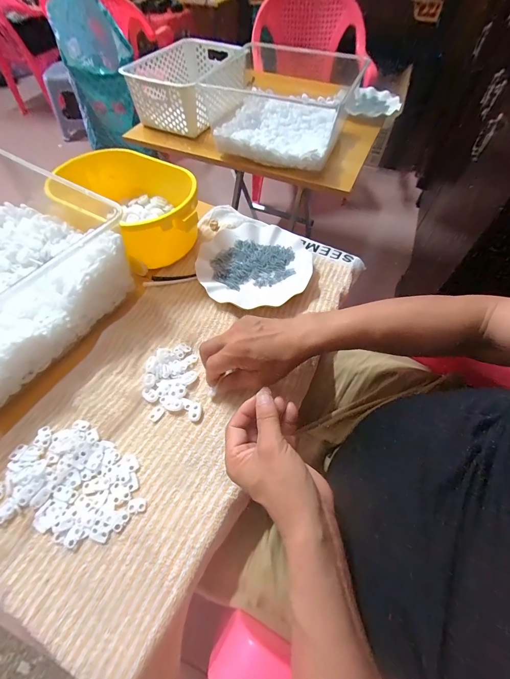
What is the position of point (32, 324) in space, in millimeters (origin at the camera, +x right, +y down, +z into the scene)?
(-269, -18, 358)

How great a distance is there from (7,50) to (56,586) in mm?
2583

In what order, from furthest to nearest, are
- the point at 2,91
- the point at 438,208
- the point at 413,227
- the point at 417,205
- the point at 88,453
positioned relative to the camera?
1. the point at 2,91
2. the point at 417,205
3. the point at 413,227
4. the point at 438,208
5. the point at 88,453

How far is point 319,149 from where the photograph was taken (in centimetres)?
62.5

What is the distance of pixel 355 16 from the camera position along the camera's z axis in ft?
3.801

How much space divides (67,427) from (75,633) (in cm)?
19.3

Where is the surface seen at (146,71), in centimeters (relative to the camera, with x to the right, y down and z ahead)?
(-27.5, -68.0, 74.7)

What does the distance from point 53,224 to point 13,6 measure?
200.7 centimetres

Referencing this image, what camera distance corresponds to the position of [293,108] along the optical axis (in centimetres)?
73.8

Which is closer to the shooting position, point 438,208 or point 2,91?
point 438,208

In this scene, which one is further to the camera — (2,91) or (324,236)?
(2,91)

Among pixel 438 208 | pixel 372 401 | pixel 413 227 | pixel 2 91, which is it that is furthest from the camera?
pixel 2 91

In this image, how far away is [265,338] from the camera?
0.327 metres

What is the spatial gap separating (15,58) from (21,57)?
1.41 inches

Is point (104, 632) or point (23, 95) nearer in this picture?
point (104, 632)

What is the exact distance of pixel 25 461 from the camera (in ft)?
1.082

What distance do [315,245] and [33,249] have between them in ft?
1.455

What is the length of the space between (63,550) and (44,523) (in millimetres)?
34

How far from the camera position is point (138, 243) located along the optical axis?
16.73 inches

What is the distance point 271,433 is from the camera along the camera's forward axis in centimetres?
27.4

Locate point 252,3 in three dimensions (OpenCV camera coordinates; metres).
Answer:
(-0.013, -1.546, 1.356)

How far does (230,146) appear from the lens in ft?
2.191

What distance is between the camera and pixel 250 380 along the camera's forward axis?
0.346 meters
